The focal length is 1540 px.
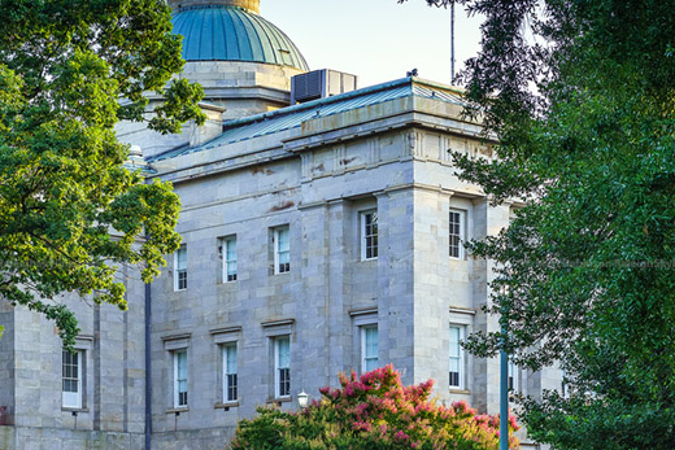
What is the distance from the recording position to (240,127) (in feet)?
223

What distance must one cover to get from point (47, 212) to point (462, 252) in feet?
94.7

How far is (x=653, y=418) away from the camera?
89.2ft

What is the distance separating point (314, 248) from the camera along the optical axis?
2306 inches

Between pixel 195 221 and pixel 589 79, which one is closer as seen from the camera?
pixel 589 79

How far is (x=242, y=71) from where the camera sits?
75.3 metres

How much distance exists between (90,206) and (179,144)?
120ft

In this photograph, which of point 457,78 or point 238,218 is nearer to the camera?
point 457,78

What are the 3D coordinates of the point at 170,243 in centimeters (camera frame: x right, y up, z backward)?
(-385, -42, -3538)

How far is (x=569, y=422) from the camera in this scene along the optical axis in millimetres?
29488

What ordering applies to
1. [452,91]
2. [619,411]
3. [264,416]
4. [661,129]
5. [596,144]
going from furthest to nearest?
1. [452,91]
2. [264,416]
3. [619,411]
4. [596,144]
5. [661,129]

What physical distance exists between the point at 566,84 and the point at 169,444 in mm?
46286

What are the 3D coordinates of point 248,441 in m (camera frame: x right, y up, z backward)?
(-2.77, -6.78, -47.77)

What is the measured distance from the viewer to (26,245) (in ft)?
110

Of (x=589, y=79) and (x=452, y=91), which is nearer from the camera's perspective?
(x=589, y=79)

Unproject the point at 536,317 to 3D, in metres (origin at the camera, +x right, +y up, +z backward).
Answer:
(4.02, -1.87, -31.29)

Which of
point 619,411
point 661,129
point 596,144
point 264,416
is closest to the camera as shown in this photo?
point 661,129

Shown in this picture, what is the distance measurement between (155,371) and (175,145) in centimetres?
1077

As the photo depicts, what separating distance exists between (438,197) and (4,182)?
1081 inches

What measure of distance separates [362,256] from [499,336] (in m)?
26.5

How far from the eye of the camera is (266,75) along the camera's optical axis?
75.8m

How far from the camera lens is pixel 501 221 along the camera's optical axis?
58641 millimetres

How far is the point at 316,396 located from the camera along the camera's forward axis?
57.7 meters
